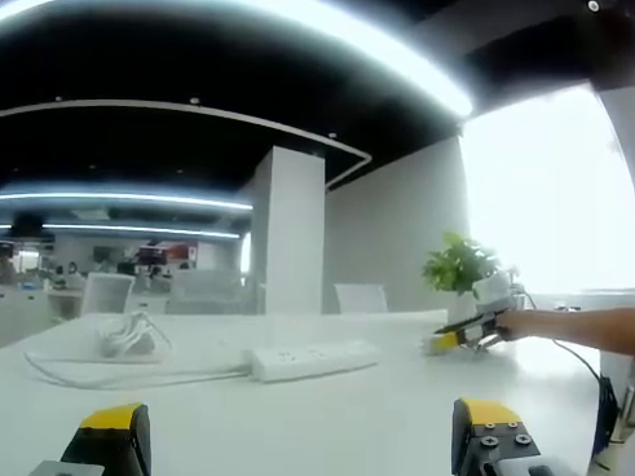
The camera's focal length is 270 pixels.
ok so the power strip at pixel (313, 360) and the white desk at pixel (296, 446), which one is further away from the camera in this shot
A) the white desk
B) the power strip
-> B
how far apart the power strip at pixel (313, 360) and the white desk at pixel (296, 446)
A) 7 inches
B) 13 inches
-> A
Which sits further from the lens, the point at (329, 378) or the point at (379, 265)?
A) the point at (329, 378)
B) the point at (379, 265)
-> B
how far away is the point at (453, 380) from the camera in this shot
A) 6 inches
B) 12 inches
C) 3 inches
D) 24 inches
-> B
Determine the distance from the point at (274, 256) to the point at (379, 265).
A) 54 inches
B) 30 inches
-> A
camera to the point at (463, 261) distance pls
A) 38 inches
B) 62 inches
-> A
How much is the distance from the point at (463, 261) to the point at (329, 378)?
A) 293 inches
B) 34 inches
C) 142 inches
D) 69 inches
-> B
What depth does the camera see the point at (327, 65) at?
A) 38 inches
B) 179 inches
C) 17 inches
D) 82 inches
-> D
